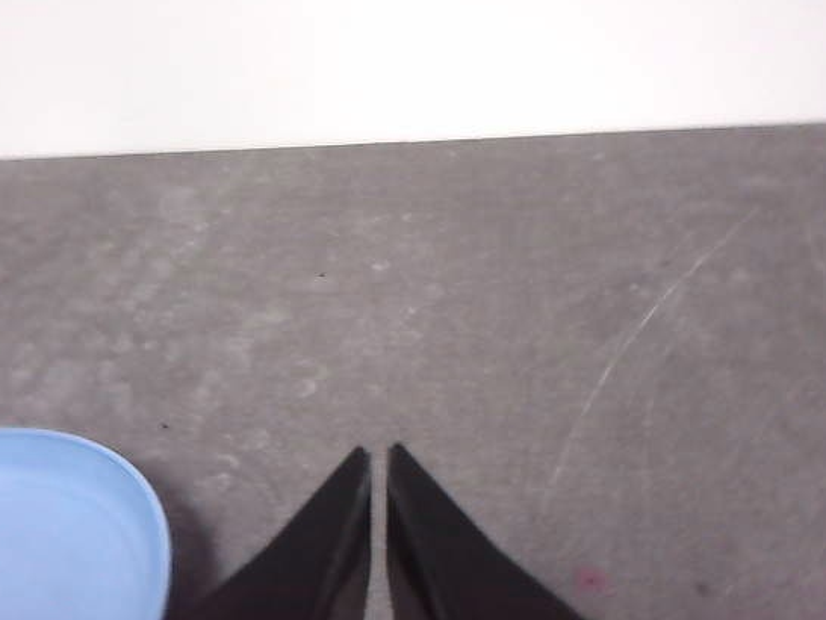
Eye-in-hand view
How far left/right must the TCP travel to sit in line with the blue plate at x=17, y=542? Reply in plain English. In the left-right direction, the blue plate at x=17, y=542 is displaced from the claw by 14.7 cm to the left.
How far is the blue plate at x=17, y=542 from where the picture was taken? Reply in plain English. The blue plate at x=17, y=542 appears at a camera distance of 28.1 cm.
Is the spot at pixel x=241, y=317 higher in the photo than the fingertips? Yes.
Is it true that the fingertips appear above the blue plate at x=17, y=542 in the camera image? Yes.
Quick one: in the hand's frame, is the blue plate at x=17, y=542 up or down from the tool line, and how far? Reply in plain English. Seen from the wrist camera, the blue plate at x=17, y=542 sits off the gripper axis vertically, at 12.1 cm down.
